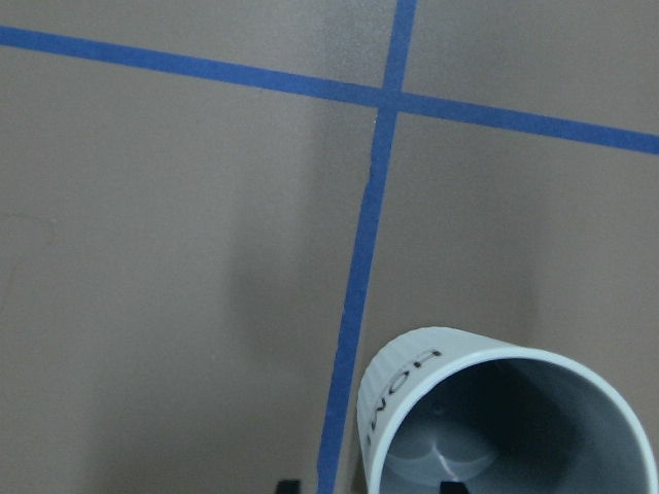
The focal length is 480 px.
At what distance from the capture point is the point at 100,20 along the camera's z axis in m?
0.24

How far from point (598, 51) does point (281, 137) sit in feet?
0.55

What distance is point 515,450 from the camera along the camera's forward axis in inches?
8.52

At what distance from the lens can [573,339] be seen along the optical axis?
233mm

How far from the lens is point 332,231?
234mm

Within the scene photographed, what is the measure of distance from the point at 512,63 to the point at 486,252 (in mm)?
98

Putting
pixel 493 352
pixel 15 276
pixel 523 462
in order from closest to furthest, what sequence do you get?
pixel 493 352 → pixel 523 462 → pixel 15 276

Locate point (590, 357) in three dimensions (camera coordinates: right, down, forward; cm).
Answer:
(12.7, 5.5, 23.2)

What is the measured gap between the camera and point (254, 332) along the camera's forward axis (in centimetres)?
23.0

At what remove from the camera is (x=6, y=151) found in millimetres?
234

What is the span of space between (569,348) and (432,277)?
0.07m

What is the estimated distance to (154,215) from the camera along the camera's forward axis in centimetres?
23.3

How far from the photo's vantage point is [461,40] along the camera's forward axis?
24.3cm

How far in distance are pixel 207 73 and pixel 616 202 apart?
8.45 inches

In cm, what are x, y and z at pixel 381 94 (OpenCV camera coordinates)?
(2.6, -7.6, 24.0)

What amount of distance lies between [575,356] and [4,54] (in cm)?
32.1

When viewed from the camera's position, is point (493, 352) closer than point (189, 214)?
Yes

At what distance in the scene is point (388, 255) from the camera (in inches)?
9.22

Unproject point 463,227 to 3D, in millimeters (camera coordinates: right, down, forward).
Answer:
(66, -9, 236)

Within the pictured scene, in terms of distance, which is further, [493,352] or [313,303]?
[313,303]

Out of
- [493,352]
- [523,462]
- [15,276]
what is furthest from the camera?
[15,276]

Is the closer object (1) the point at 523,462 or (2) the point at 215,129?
(1) the point at 523,462

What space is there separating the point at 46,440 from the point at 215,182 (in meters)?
0.15
